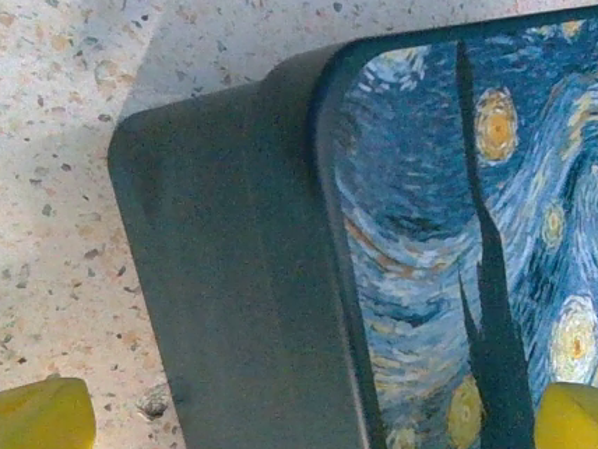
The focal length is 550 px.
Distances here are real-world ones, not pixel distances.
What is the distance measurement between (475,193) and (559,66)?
37 mm

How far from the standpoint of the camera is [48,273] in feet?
0.386

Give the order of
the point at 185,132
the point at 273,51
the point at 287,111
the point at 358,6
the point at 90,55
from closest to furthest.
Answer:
the point at 287,111, the point at 185,132, the point at 90,55, the point at 273,51, the point at 358,6

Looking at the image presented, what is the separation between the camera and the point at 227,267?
9.5 cm

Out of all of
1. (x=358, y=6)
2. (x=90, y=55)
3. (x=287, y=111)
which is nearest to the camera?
(x=287, y=111)

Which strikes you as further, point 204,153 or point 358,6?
point 358,6

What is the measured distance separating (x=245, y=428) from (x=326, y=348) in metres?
0.039

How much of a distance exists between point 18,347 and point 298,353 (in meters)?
0.066

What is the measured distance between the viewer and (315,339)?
81 millimetres

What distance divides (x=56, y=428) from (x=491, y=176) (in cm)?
8.1

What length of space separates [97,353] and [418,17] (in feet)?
0.497

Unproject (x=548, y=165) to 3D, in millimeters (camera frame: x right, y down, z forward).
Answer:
(49, -11, 105)

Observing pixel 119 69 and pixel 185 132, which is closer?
pixel 185 132

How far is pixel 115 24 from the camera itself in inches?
4.86

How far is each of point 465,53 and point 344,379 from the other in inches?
2.15

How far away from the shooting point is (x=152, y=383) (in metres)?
0.134

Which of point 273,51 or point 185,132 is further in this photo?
point 273,51

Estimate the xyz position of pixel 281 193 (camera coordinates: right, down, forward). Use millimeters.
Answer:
(-2, -4, 78)

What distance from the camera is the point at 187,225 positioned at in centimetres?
10.2

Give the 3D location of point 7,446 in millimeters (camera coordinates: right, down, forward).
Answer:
(-38, 29, 71)

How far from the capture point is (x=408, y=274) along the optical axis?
8.2 cm

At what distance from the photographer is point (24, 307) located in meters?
0.115

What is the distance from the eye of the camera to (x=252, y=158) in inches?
3.22
